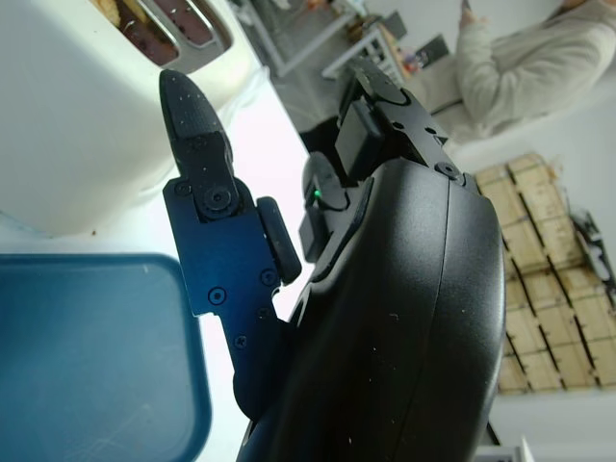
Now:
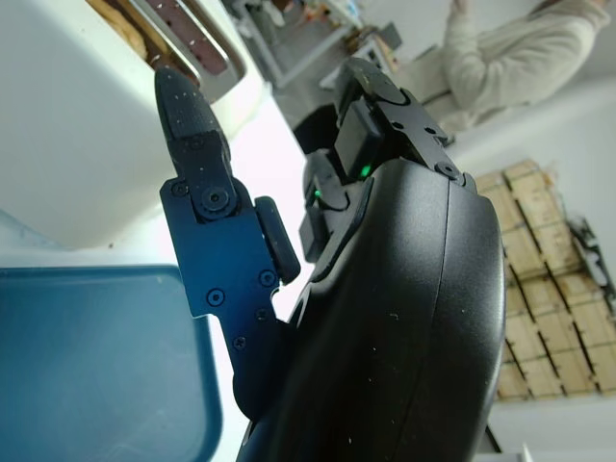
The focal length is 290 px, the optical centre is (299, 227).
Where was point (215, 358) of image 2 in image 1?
[204, 351]
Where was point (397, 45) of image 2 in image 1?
[402, 35]
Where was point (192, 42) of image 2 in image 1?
[173, 11]
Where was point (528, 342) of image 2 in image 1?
[529, 335]
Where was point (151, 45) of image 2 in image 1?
[126, 11]
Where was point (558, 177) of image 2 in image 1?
[563, 171]
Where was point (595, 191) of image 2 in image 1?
[600, 184]
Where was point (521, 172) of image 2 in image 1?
[525, 165]
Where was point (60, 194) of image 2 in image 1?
[31, 176]
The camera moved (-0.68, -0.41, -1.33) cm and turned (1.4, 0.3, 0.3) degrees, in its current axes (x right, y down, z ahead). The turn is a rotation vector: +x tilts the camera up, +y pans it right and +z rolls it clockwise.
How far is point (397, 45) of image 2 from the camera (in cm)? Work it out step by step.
Match in image 1: (402, 35)
Lens distortion: small
Corrected for the turn = (402, 35) rotated by (-1.4, -0.3, -0.3) degrees = (398, 45)
Shift in x = 398 − 397 = 1 px, too small to triangulate
Depth ≈ 326.8 cm
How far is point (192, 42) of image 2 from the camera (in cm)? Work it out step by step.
Match in image 1: (173, 11)
Lens distortion: small
Corrected for the turn = (173, 11) rotated by (-1.4, -0.3, -0.3) degrees = (172, 22)
Shift in x = 172 − 192 = -20 px
Pixels from centre = 172 − 299 = -127 px
Depth = (focal length × move right − pixels from centre × move ahead) ÷ shift = (290 × (-0.68) − (-127) × (-1.33)) ÷ (-20) = (-197.2 − 168.91) ÷ (-20) = -366.11 ÷ (-20) = 18.3 cm
